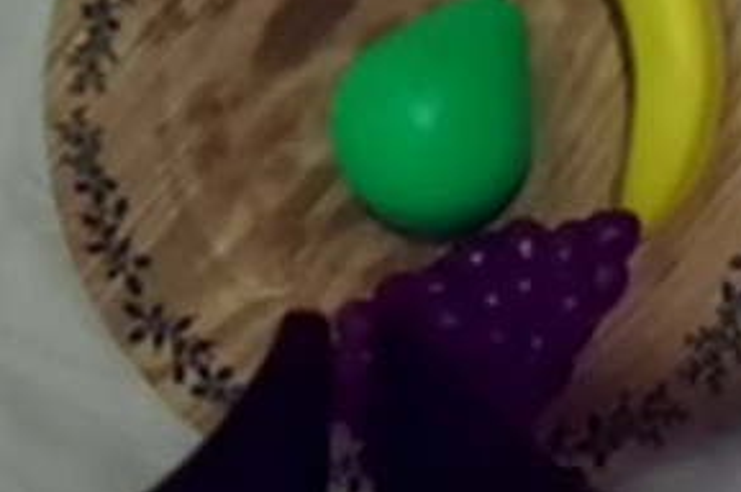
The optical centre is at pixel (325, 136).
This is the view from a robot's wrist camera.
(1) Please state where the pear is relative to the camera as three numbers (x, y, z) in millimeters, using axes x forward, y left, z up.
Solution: 317, -33, 10
